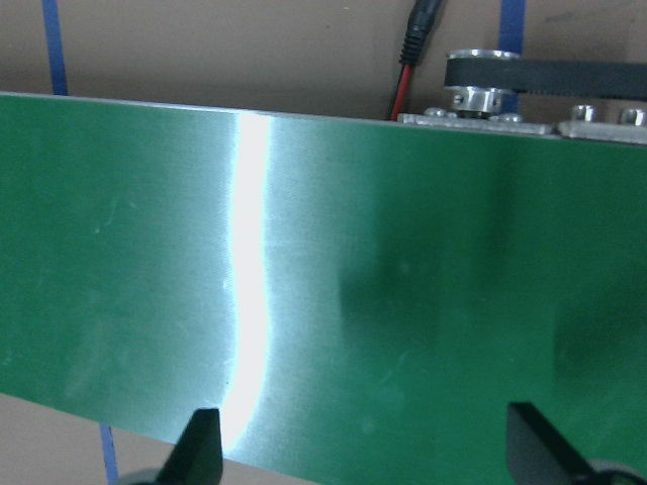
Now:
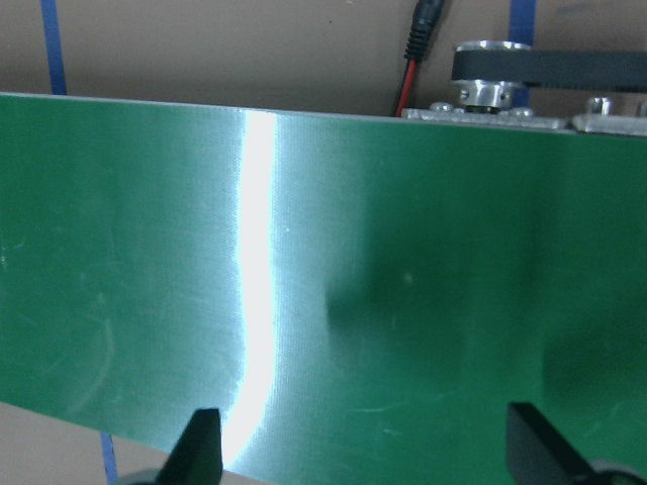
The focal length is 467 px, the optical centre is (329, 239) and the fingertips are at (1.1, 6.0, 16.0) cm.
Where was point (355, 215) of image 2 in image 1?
[352, 213]
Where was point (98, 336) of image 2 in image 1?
[92, 329]
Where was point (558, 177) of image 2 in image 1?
[545, 179]
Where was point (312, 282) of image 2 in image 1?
[308, 277]
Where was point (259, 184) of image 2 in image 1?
[255, 184]
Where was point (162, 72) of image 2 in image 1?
[160, 72]
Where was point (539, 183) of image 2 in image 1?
[527, 184]
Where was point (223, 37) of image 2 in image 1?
[223, 40]
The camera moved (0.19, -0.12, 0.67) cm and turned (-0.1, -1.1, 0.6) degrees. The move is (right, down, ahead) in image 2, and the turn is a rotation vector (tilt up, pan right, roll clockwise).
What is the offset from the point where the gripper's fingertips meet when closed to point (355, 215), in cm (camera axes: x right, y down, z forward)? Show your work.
In image 1: (352, 213)
Lens distortion: small
Without the rotation = (352, 213) rotated by (0.1, 1.1, -0.6) degrees = (361, 212)
Disparity in x = 361 - 355 = 6 px, too small to triangulate
Depth by eye ≈ 16.6 cm
Right of the camera = (x - centre x) * depth / focal length = (355 - 329) * 16.6 / 467 = 0.9 cm
Down from the camera = (y - centre y) * depth / focal length = (215 - 239) * 16.6 / 467 = -0.9 cm
From the fingertips = (right, down, depth) - fingertips = (0.9, -0.9, 16.6) - (1.1, 6.0, 16.0) = (-0.2, -6.9, 0.6) cm
Is that point where the fingertips would close? no
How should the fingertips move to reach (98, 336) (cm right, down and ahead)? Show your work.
In image 1: (92, 329)
Lens distortion: small
Without the rotation = (92, 329) rotated by (0.1, 1.1, -0.6) degrees = (104, 330)
Disparity in x = 104 - 98 = 6 px, too small to triangulate
Depth by eye ≈ 21.0 cm
Right of the camera = (x - centre x) * depth / focal length = (98 - 329) * 21.0 / 467 = -10.4 cm
Down from the camera = (y - centre y) * depth / focal length = (336 - 239) * 21.0 / 467 = 4.4 cm
From the fingertips = (right, down, depth) - fingertips = (-10.4, 4.4, 21.0) - (1.1, 6.0, 16.0) = (-11.5, -1.6, 5.0) cm
Is that point where the fingertips would close? no
